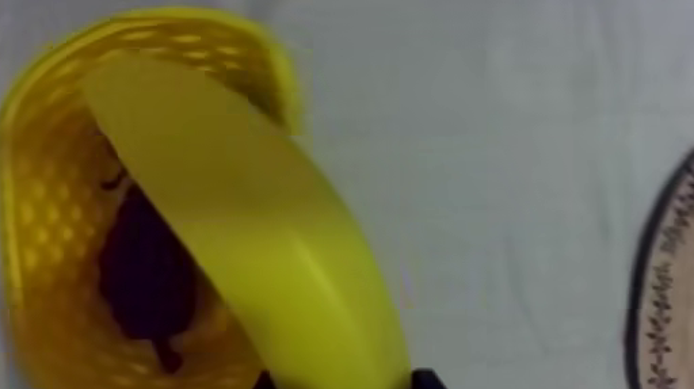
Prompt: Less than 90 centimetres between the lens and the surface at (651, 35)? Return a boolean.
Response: True

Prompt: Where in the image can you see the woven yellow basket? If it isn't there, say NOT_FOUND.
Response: (37, 301)

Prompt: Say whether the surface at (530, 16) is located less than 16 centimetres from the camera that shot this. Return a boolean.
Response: False

